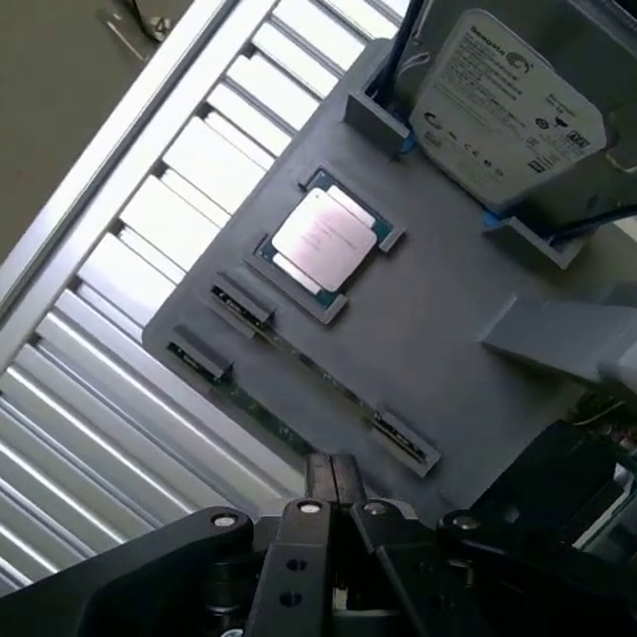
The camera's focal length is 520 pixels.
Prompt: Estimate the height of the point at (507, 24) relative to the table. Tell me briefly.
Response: Its height is 13.3 cm.

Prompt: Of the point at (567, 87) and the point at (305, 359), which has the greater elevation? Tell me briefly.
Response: It's the point at (567, 87).

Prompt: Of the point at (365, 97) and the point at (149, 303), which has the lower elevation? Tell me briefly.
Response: It's the point at (149, 303).

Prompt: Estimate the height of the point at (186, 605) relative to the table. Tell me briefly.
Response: It's 19.7 cm up.

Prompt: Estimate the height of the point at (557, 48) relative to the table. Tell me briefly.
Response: It's 13.9 cm up.

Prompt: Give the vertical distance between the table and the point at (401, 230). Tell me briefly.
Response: It's 1.9 cm up.

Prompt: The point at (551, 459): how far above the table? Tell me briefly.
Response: It's 5.3 cm up.

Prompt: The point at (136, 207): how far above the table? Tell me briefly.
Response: It's 0.0 cm up.

